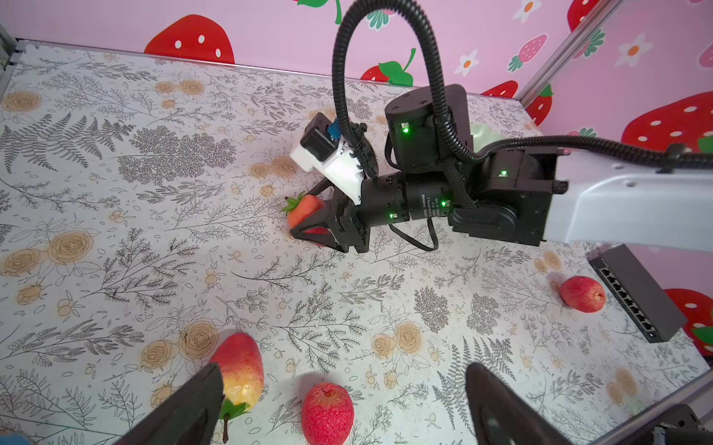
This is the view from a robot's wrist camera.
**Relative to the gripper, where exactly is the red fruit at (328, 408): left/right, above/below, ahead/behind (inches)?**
Should be 0.6 inches to the left, 6.5 inches down and 3.3 inches forward.

